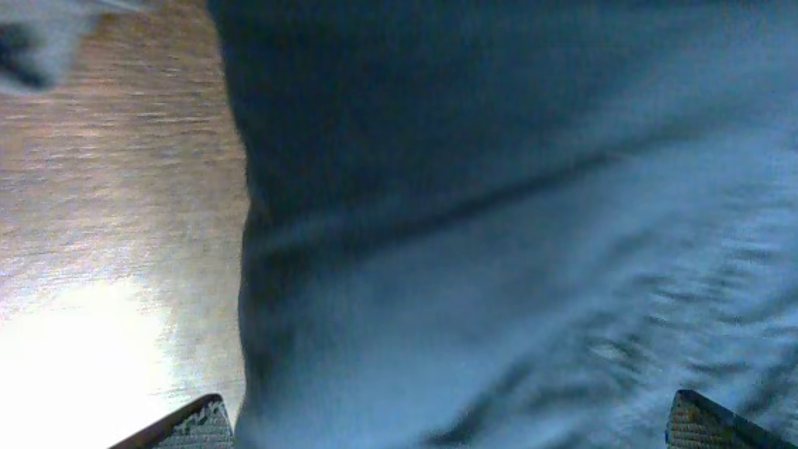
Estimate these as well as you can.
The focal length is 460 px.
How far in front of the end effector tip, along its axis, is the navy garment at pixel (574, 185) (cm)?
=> Approx. 4.7 centimetres.
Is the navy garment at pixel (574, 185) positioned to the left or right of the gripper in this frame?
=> Right.
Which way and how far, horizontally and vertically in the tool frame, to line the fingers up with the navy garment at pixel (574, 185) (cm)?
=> 3.3 centimetres right, 3.5 centimetres up.
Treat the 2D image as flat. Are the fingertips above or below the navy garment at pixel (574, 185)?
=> Below.
